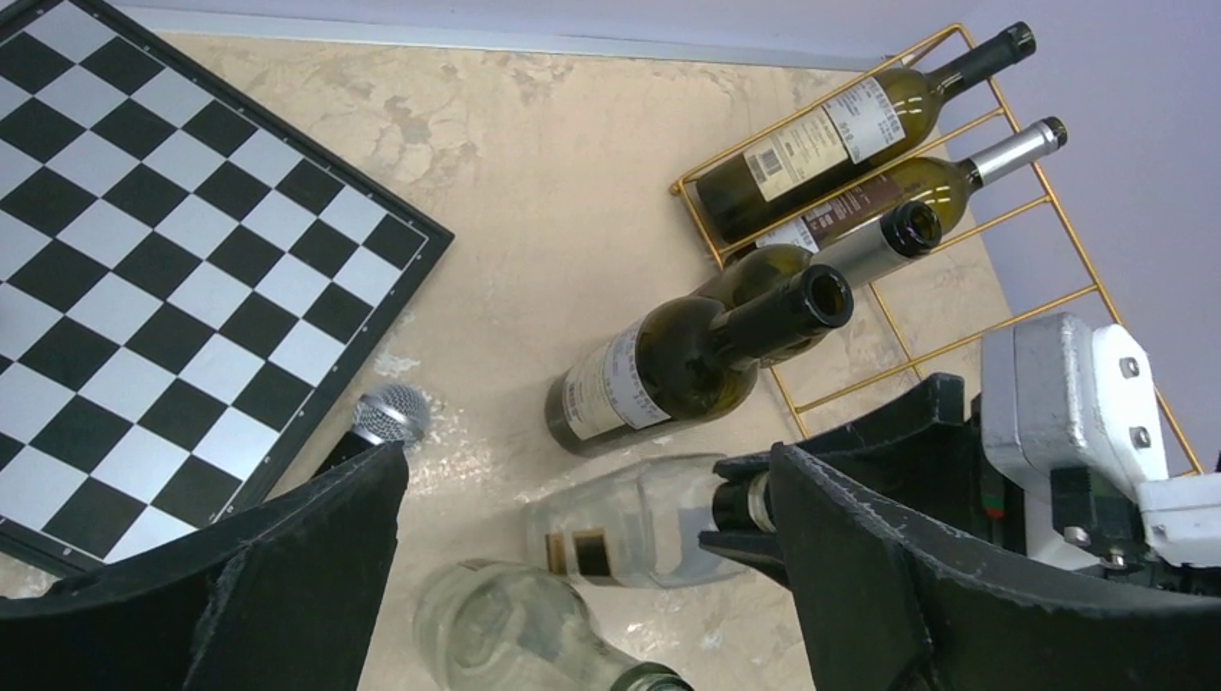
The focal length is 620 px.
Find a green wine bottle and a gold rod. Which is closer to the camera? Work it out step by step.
Green wine bottle: pixel (935, 180), depth ≈ 51.4 cm
Gold rod: pixel (811, 406), depth ≈ 60.1 cm
Comparison: 51.4 < 60.1
Closer: green wine bottle
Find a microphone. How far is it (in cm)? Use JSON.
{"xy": [392, 416], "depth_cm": 40.7}
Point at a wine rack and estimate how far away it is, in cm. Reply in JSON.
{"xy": [1096, 288], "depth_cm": 51.3}
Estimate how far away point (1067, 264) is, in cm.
74.8
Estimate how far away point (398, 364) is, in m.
0.467
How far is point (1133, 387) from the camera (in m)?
0.156
